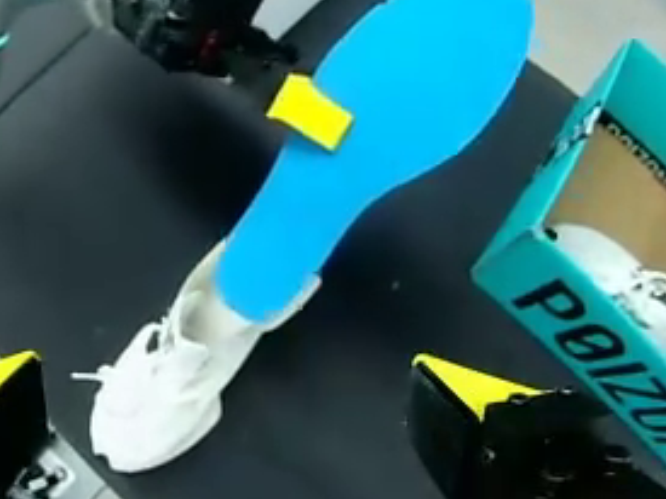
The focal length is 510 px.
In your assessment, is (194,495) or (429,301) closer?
(194,495)

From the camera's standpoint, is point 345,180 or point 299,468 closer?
point 345,180

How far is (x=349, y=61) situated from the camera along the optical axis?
0.27 meters

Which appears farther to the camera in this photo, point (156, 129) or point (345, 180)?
point (156, 129)

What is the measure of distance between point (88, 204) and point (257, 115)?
0.724ft

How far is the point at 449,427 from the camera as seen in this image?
0.10 m

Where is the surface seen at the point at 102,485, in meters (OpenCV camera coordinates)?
(-0.493, 0.562, 1.006)

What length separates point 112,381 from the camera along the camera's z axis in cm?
42.6

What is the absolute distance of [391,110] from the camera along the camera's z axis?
26.0 centimetres

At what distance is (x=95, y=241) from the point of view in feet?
1.70

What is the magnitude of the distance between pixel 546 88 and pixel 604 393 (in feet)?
1.25

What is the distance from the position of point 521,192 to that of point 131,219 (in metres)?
0.44

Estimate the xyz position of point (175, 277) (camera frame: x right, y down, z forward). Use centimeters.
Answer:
(-16.2, 3.1, 51.5)

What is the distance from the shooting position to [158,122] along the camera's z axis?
0.56 meters

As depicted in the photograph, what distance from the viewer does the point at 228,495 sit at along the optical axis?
0.46 meters

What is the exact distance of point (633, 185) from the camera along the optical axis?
0.58m

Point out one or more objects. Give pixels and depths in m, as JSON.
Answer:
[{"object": "shoebox", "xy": [657, 296], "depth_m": 0.452}, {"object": "insole", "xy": [400, 112], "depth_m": 0.258}, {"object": "shoe", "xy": [170, 366], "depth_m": 0.389}]

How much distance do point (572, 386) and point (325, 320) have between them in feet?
0.95
